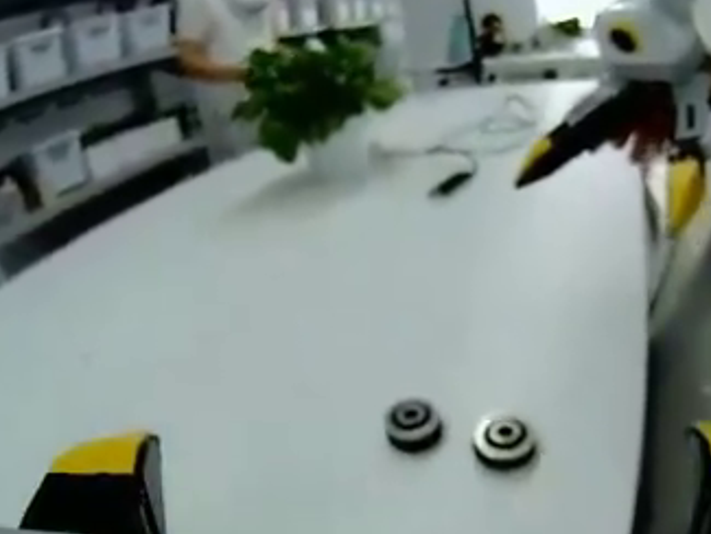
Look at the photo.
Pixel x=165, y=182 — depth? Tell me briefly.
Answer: Maybe 2.9 m.
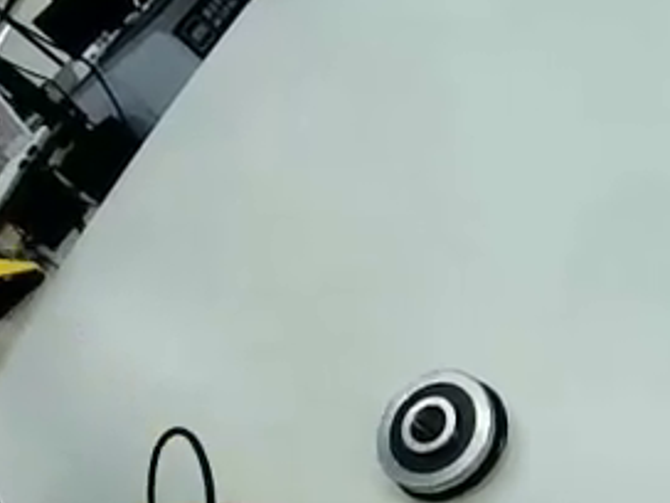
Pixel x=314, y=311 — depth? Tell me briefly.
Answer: Maybe 0.3 m.
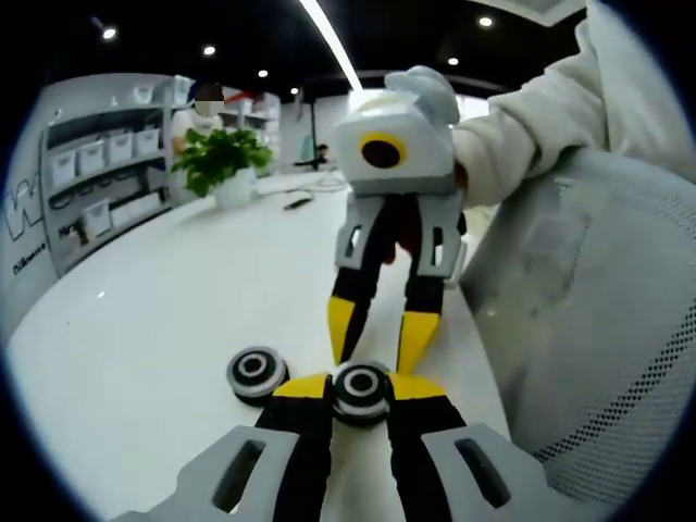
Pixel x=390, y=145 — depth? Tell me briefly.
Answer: Maybe 0.1 m.
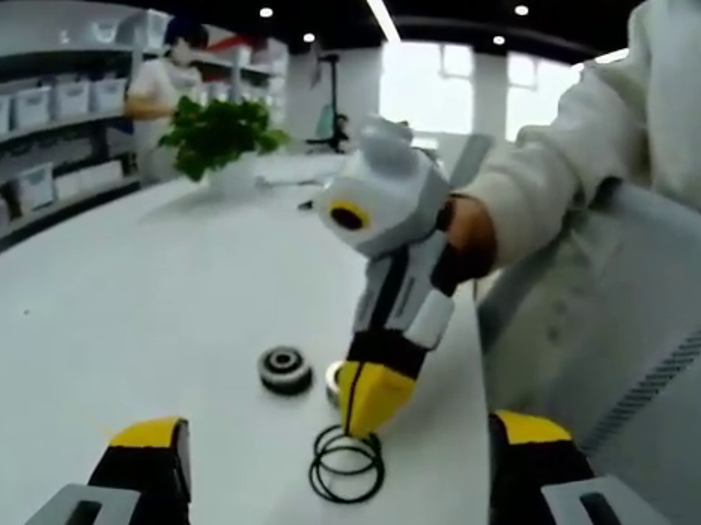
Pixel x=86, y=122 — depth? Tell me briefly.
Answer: Maybe 1.5 m.
